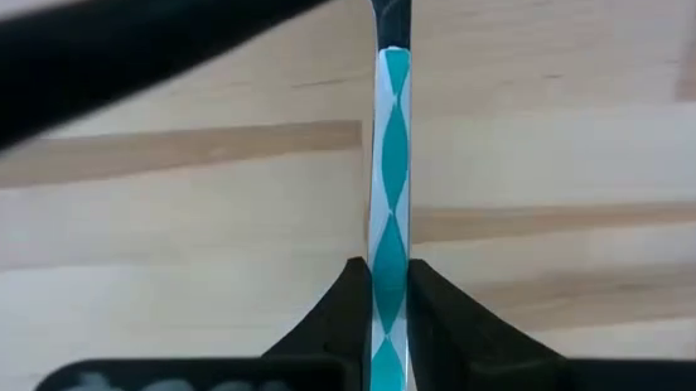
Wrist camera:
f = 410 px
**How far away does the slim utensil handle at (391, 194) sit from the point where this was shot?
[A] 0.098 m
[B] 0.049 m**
[A] 0.098 m

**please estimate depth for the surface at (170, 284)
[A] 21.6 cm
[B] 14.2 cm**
[B] 14.2 cm

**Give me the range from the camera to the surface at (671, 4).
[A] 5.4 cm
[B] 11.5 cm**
[B] 11.5 cm

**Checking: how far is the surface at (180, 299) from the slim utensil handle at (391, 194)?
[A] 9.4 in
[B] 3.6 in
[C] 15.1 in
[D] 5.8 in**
[B] 3.6 in

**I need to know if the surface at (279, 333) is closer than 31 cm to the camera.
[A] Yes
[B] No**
[A] Yes

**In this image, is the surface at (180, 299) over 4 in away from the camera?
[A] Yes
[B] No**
[A] Yes

